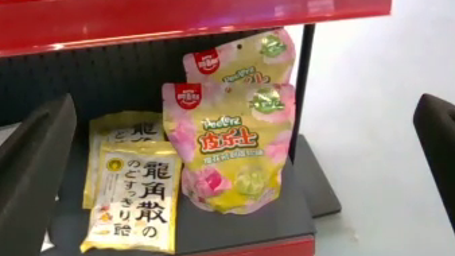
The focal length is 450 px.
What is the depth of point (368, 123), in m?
1.506
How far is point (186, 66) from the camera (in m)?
0.613
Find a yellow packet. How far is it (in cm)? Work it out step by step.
Pixel: (133, 213)
Edge pixels: (96, 195), (176, 201)
Apparent size = sqrt((176 - 96)**2 + (201 - 195)**2) = 80 px
Physical size ~ 12.2 cm
Distance from the camera = focal length * physical size / apparent size = 450 * 12.2 / 80 = 68.6 cm
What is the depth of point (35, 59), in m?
0.707
